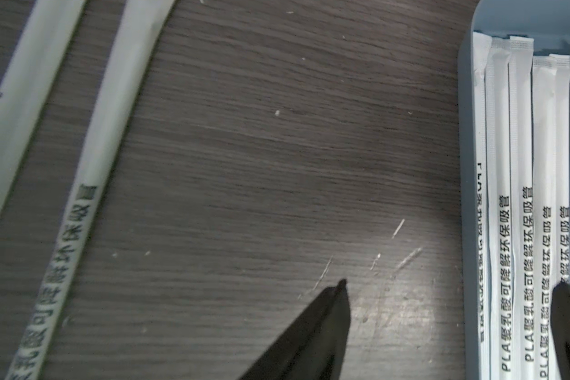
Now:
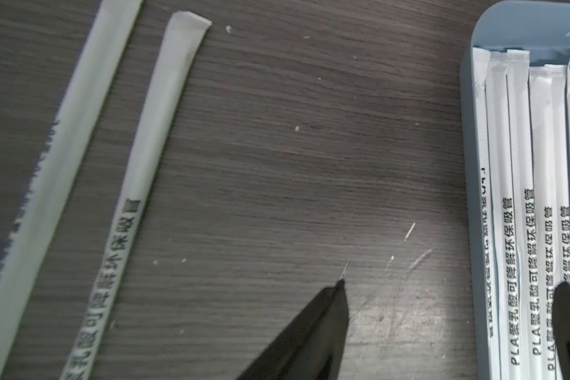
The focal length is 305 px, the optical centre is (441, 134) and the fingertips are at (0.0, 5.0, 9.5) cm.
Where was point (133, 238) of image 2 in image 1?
[89, 228]
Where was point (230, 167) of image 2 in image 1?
[201, 153]
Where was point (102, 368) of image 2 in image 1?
[54, 369]
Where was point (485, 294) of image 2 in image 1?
[477, 297]
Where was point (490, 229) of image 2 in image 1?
[485, 228]
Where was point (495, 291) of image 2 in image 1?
[488, 293]
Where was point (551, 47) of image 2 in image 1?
[558, 36]
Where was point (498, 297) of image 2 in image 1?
[490, 300]
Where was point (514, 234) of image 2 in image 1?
[510, 235]
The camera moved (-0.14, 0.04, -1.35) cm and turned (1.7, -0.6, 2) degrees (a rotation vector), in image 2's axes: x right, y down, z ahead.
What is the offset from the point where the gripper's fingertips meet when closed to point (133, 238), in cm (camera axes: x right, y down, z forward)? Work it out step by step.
Match in image 1: (89, 228)
Lens distortion: small
With the camera's turn undone = (89, 228) rotated by (-1.7, 0.6, -2) degrees = (96, 249)
Shift in x = 96 - 133 = -37 px
Pixels from centre = 96 - 441 = -345 px
Depth = (focal length * move right - pixels from centre * move ahead) / shift = (305 * (-0.14) - (-345) * (-1.35)) / (-37) = (-42.7 - 465.75) / (-37) = -508.45 / (-37) = 13.7 cm
Right of the camera ≈ -13.9 cm
Down from the camera ≈ 4.4 cm
Offset = (right, down, depth) - fingertips = (-13.9, 4.4, 13.7) - (0.0, 5.0, 9.5) = (-13.9, -0.6, 4.2) cm
Between the fingers? no
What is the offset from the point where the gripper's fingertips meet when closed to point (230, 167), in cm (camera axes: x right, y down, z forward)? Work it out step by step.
Match in image 1: (201, 153)
Lens distortion: small
With the camera's turn undone = (201, 153) rotated by (-1.7, 0.6, -2) degrees = (206, 170)
Shift in x = 206 - 230 = -24 px
Pixels from centre = 206 - 441 = -235 px
Depth = (focal length * move right - pixels from centre * move ahead) / shift = (305 * (-0.14) - (-235) * (-1.35)) / (-24) = (-42.7 - 317.25) / (-24) = -359.95 / (-24) = 15.0 cm
Right of the camera = (x - centre x) * depth / focal length = (230 - 441) * 15.0 / 305 = -10.4 cm
Down from the camera = (y - centre y) * depth / focal length = (167 - 134) * 15.0 / 305 = 1.6 cm
Offset = (right, down, depth) - fingertips = (-10.4, 1.6, 15.0) - (0.0, 5.0, 9.5) = (-10.4, -3.4, 5.5) cm
Between the fingers? no
